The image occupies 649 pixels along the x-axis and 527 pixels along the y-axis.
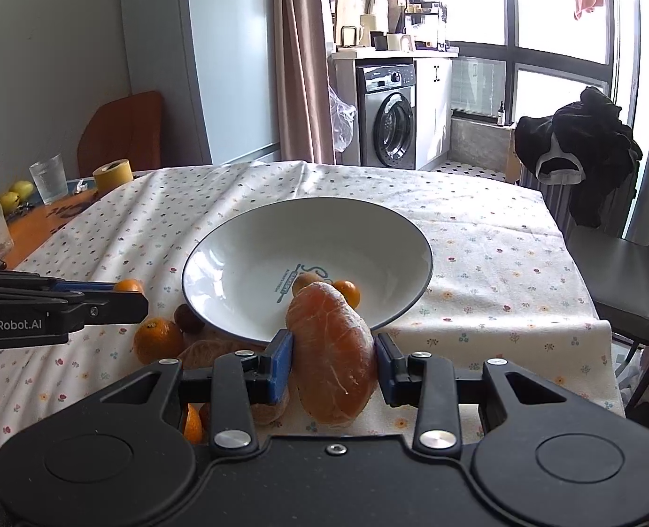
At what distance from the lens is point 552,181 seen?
3.108ft

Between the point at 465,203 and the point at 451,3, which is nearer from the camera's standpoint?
the point at 465,203

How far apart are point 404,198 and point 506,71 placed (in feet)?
8.28

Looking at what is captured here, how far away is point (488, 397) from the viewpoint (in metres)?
0.08

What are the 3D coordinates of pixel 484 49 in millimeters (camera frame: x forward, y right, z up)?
(2147, 1236, 1661)

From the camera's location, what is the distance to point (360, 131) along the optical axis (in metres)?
1.66

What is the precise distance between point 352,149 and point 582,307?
5.054ft

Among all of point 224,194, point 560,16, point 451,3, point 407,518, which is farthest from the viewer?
point 451,3

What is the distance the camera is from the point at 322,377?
0.402 feet

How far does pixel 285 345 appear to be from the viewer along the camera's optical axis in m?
0.12

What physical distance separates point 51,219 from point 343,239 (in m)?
0.59

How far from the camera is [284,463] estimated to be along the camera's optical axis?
5.2 centimetres

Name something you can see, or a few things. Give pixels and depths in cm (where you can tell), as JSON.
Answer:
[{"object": "dark round fruit", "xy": [188, 317]}, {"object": "yellow tape roll", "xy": [113, 175], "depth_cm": 56.4}, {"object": "grey chair", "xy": [645, 264]}]

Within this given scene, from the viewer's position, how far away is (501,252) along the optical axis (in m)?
0.33

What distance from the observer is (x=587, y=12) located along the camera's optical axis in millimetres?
1145

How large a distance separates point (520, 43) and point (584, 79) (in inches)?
22.05

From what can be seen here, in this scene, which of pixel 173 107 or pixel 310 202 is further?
pixel 173 107

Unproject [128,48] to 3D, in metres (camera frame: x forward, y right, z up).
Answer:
(1.068, -0.816, 0.874)
